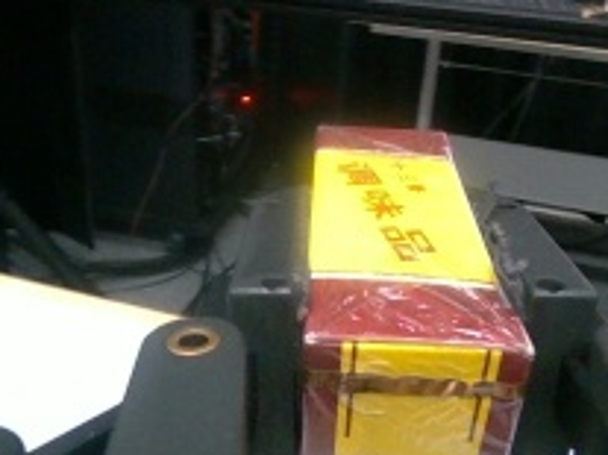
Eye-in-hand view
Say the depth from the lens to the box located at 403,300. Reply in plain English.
The distance from the camera to the box located at 403,300 comes out to 7 cm.

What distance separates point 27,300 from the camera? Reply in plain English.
From where the picture was taken, point 27,300 is about 53 cm away.

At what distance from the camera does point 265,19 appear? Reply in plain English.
Relative to the camera, point 265,19 sits at a depth of 206 cm.

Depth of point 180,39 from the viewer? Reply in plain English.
The distance from the camera to point 180,39 comes out to 155 cm.

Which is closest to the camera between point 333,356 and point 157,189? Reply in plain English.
Between point 157,189 and point 333,356, the nearer to the camera turns out to be point 333,356.

